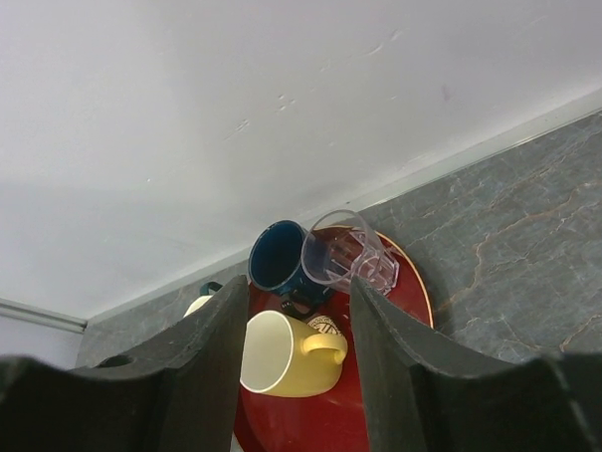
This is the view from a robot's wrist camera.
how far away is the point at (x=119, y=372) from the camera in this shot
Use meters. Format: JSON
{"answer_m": 0.063}
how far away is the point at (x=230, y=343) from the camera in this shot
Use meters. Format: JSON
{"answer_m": 0.109}
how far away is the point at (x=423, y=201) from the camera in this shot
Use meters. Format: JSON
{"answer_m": 0.471}
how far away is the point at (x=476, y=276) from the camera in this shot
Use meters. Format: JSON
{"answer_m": 0.392}
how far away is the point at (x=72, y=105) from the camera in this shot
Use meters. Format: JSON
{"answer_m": 0.425}
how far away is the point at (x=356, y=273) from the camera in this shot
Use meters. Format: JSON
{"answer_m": 0.428}
